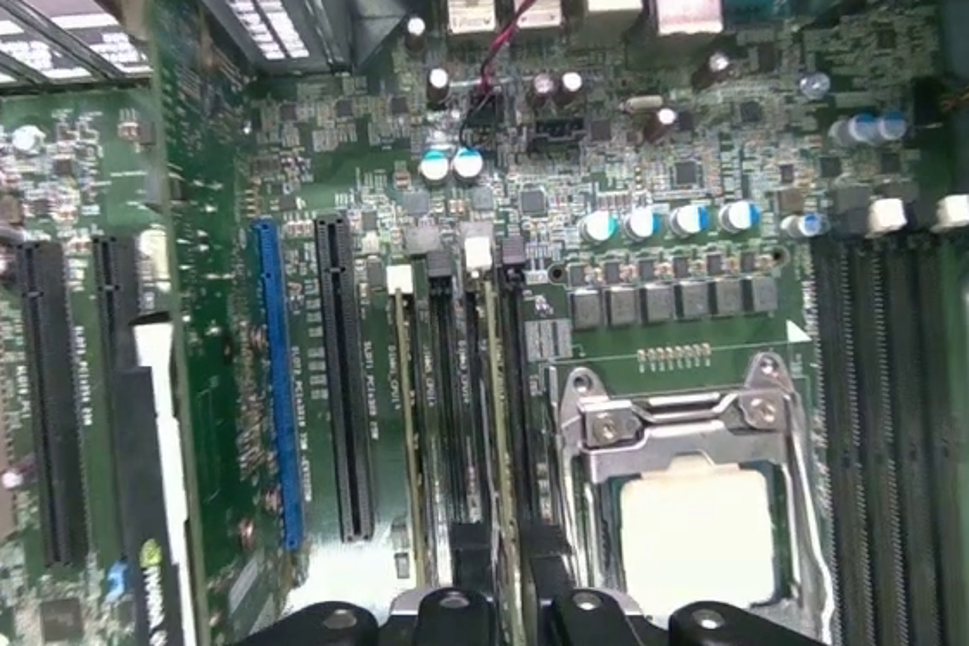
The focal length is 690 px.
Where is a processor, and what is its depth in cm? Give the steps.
Location: (693, 515)
Edge pixels: (621, 546), (772, 528)
Apparent size = sqrt((772 - 621)^2 + (546 - 528)^2) = 152 px
Real size: about 4.4 cm
Depth = focal length * real size / apparent size = 690 * 4.4 / 152 = 20.0 cm
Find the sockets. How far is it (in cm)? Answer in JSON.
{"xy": [468, 389], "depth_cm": 19.8}
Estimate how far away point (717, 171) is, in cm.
20.2
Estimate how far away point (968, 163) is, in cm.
20.1
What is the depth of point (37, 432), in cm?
18.7
